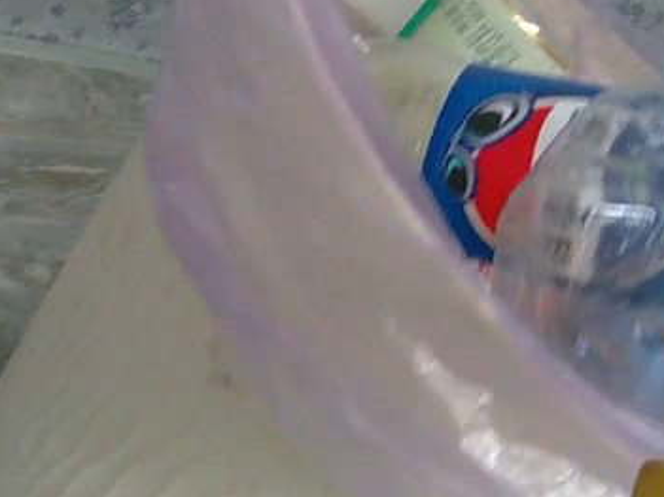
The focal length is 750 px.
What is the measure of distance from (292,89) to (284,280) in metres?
0.042

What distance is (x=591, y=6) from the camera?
1.142 feet

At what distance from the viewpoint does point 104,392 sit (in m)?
0.244

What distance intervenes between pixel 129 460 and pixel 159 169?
10.6cm

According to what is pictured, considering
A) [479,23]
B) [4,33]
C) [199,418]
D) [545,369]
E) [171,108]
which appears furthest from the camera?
[4,33]

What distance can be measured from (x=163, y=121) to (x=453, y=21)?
14.4cm

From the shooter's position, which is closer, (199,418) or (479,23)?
(199,418)

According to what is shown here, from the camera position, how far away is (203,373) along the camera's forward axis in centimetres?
20.8

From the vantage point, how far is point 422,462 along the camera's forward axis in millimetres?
152

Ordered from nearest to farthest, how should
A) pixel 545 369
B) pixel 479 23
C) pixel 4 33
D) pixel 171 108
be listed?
pixel 545 369 < pixel 171 108 < pixel 479 23 < pixel 4 33

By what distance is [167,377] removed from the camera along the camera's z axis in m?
0.219

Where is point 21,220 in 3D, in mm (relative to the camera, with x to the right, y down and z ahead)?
(-197, -18, 452)

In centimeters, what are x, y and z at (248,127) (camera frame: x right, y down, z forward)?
(-1.9, -2.8, 16.7)

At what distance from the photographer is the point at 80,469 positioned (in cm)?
26.1

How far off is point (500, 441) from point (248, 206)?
2.81 inches

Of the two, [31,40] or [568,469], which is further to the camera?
[31,40]

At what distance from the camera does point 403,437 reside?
0.499ft

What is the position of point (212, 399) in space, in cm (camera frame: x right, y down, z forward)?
(-3.4, 4.2, 20.7)

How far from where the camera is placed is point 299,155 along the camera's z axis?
0.159 metres

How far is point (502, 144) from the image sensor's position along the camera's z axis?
0.702ft

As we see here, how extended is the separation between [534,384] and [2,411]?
0.264 meters

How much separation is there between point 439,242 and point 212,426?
9.8cm

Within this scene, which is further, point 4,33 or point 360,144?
point 4,33
